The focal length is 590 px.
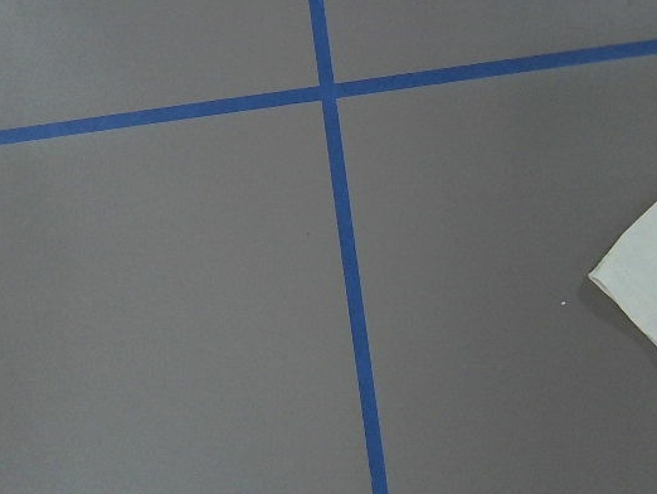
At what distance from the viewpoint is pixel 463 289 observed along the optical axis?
1.264ft

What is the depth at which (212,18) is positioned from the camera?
39.0cm

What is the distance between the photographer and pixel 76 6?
1.284 ft

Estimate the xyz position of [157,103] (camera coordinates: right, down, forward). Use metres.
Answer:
(-0.115, -0.097, 0.389)

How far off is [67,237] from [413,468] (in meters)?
0.274

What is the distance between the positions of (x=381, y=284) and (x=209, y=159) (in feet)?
0.464

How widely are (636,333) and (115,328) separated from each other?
0.340 meters

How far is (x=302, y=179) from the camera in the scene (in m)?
0.388

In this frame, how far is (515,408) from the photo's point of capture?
0.383 m

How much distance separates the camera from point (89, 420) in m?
0.387

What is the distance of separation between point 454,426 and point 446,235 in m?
0.123

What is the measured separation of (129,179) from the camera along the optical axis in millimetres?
389

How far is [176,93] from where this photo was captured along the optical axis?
0.389m

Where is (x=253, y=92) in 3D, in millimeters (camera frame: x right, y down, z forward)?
(-50, -104, 389)

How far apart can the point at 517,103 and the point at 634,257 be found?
12.4 centimetres

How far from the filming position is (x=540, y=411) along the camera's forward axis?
383 mm

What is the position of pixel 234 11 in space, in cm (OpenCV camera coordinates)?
(-6.3, -15.9, 39.0)

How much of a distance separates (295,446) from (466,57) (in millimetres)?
279
